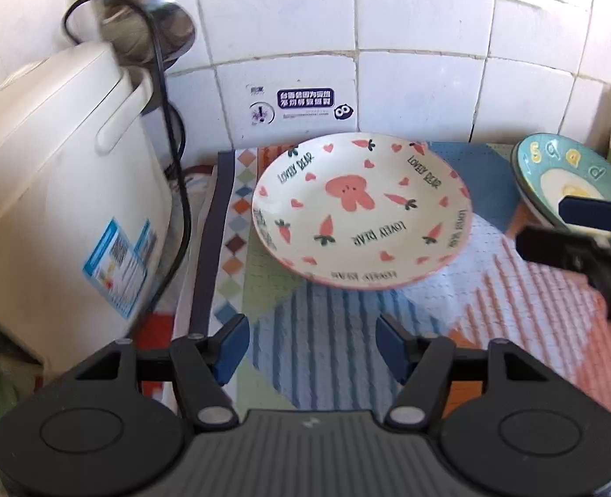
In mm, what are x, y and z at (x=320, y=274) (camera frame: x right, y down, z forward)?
(12, 20, 257)

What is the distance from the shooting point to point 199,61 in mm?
297

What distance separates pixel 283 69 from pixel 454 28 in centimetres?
19.3

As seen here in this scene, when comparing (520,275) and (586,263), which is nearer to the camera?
(586,263)

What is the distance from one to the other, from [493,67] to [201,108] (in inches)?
13.70

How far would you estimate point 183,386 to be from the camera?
72 mm

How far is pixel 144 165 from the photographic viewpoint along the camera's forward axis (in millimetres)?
244

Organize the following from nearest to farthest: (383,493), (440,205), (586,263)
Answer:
(383,493) → (586,263) → (440,205)

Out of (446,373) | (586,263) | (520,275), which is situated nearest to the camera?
(446,373)

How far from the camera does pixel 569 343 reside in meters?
0.206

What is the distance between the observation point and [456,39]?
0.273 meters

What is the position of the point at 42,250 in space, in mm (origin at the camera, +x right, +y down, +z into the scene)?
(-153, 2, 145)

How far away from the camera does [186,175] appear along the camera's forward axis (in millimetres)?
386

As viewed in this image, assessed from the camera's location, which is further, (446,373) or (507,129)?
(507,129)

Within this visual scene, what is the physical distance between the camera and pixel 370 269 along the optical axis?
270mm

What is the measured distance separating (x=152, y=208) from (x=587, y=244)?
0.996ft

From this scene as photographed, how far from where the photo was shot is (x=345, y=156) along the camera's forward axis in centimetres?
35.4

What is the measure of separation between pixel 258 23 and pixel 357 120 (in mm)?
161

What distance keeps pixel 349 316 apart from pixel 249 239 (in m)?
0.119

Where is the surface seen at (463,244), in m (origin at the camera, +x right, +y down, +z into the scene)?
(0.127, -0.003, 0.243)

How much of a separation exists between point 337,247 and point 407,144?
147 mm

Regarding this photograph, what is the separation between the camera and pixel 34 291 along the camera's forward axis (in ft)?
0.483

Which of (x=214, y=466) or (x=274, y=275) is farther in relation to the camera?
(x=274, y=275)
